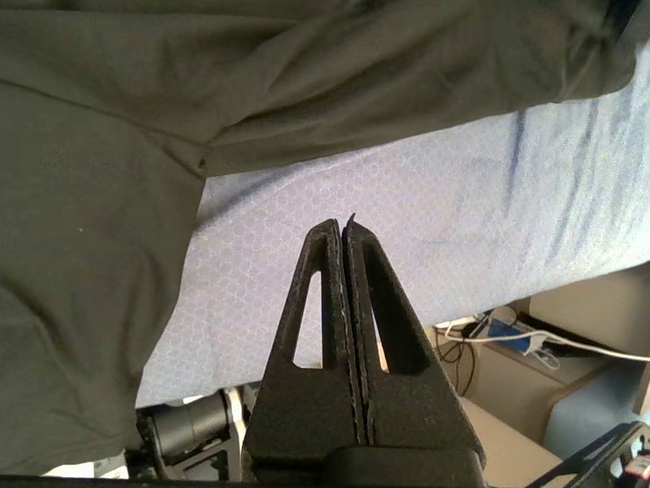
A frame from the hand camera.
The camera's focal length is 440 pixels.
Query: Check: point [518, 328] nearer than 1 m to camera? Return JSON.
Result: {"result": false}
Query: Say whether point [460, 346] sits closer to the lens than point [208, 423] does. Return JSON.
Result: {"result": false}
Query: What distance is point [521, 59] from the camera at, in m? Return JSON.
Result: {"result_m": 0.340}
